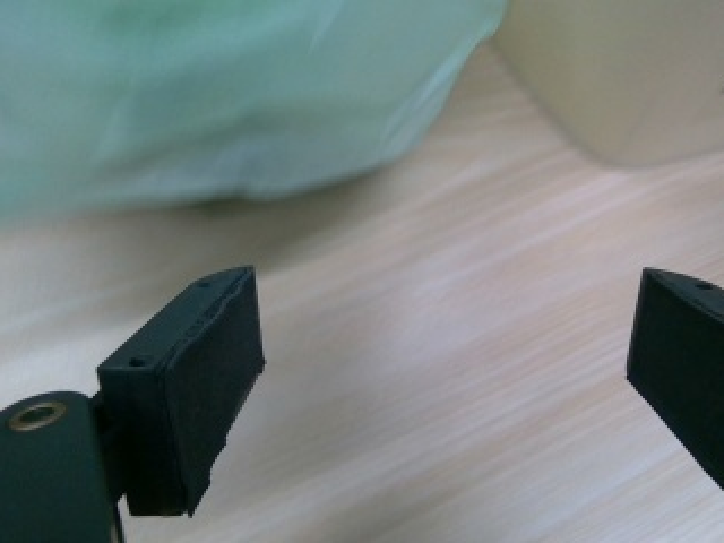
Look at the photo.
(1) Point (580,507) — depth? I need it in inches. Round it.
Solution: 5 inches
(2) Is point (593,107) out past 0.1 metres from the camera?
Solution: Yep
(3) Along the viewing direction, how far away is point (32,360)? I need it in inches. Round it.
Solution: 6 inches
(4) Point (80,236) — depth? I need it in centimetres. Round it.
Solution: 18 centimetres
